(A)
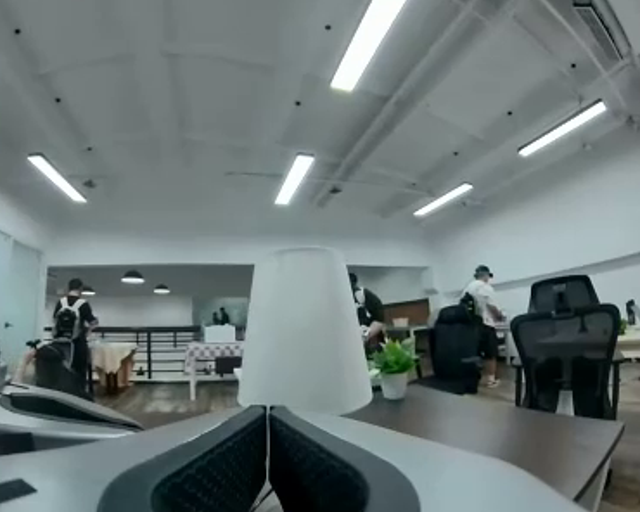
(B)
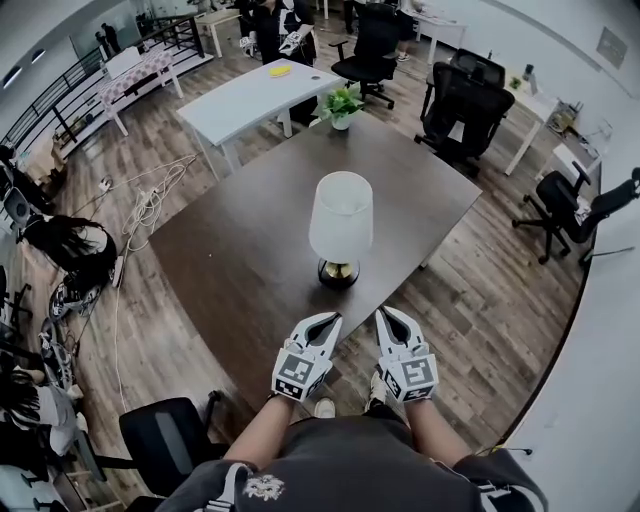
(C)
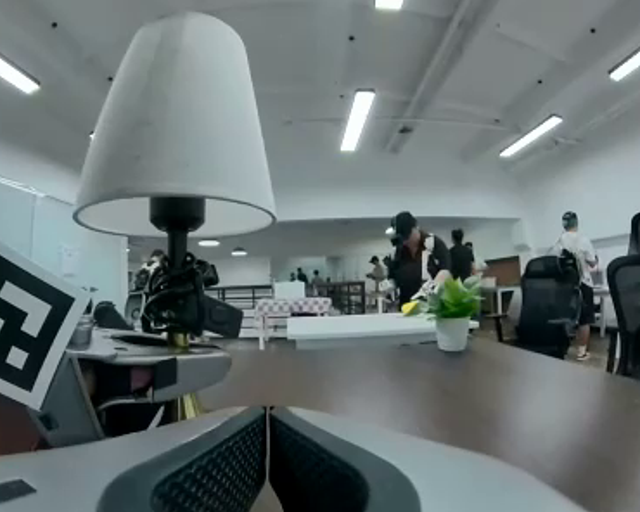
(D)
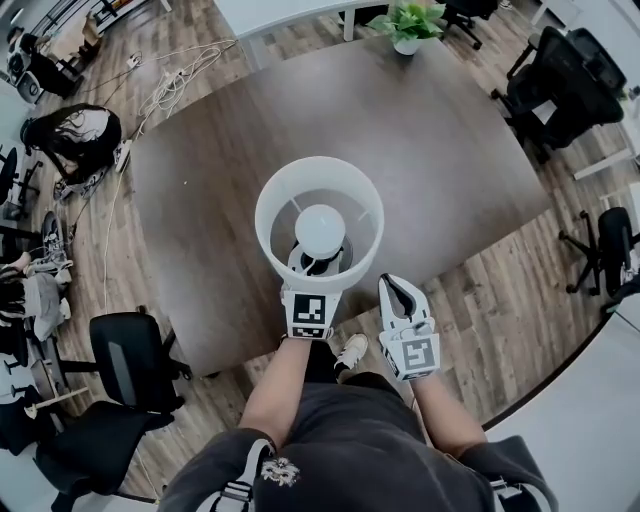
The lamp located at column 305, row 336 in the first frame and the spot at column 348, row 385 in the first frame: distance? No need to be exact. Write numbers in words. Six centimetres
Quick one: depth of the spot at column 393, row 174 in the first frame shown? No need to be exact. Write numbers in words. Four hundred fifty centimetres
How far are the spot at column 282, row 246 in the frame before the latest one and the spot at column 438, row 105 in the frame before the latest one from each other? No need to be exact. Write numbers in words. Three hundred sixty-three centimetres
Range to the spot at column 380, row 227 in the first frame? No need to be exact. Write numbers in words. Five hundred seventy centimetres
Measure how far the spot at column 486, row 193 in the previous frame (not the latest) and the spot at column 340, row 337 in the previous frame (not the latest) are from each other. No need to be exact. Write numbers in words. Five hundred twenty-four centimetres
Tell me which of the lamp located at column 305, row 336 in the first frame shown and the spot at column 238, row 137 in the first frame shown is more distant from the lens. The spot at column 238, row 137 in the first frame shown
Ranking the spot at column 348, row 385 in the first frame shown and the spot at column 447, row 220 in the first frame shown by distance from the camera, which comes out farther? The spot at column 447, row 220 in the first frame shown
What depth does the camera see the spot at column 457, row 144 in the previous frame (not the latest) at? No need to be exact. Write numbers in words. Four hundred forty-seven centimetres
